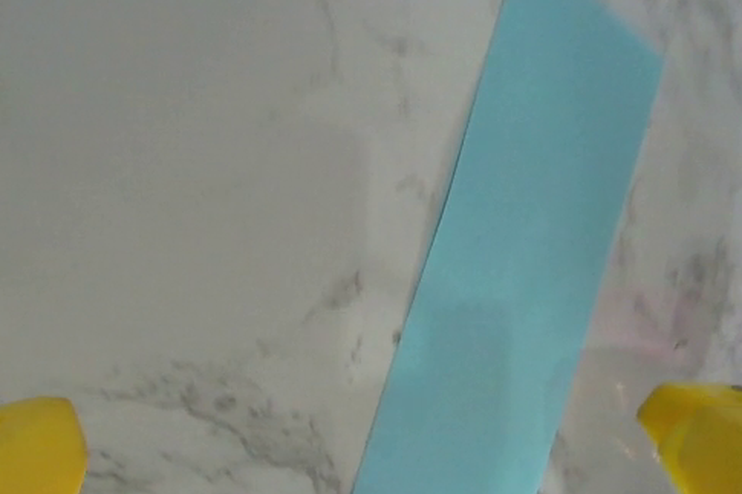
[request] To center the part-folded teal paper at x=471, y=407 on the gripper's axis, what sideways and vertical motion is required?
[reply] right 3.2 centimetres, then down 8.5 centimetres
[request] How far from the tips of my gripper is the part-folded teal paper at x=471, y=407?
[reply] 13.0 centimetres
